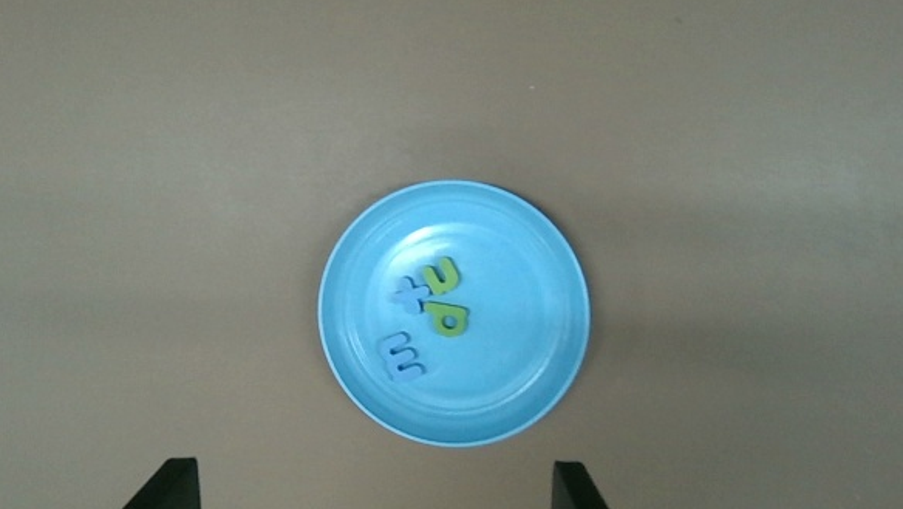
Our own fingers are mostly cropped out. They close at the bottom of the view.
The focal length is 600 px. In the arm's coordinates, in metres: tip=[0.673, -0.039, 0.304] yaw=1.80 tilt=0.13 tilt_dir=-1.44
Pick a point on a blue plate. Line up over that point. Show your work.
Blue plate: pixel (455, 307)
Spot straight below the gripper: (450, 318)
Gap right in the picture ≈ 0.004 m
Gap up in the picture ≈ 0.009 m
Picture right, in the arm's axes = (cos(yaw), sin(yaw)) = (cos(1.80), sin(1.80)) = (-0.227, 0.974)
Picture up, in the arm's axes = (-sin(yaw), cos(yaw)) = (-0.974, -0.227)
Move = gap right * picture right + gap up * picture up = 0.004 * (-0.227, 0.974) + 0.009 * (-0.974, -0.227) = (-0.010, 0.002) m
New position = tip + move = (0.673, -0.039) + (-0.010, 0.002) = (0.663, -0.037) m
Length of the move = sqrt((-0.010)^2 + 0.002^2) = 0.010 m
Lined up to begin with (within 0.02 m)? 0.010 < 0.02, so yes
